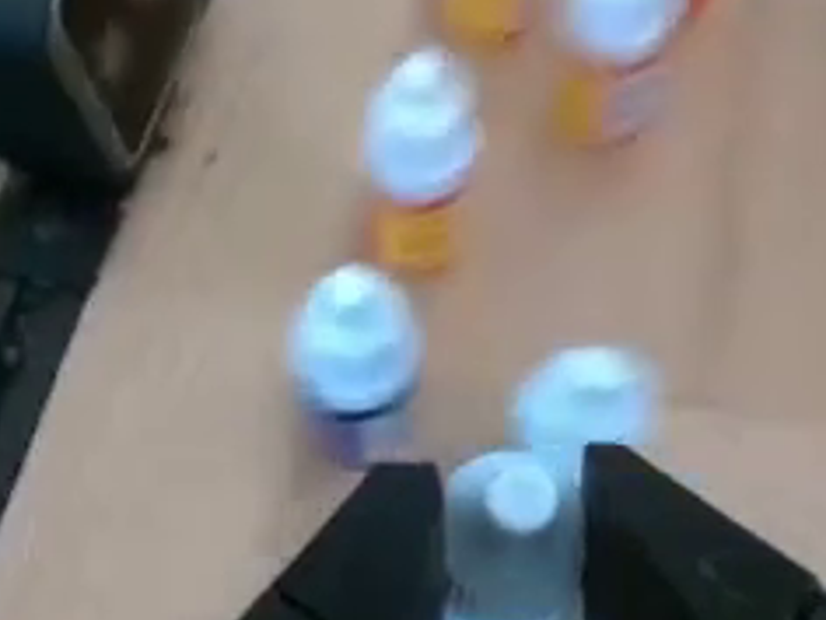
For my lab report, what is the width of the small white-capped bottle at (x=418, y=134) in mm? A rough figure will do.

approximately 18 millimeters

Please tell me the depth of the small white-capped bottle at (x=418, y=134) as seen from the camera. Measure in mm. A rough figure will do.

approximately 177 millimeters

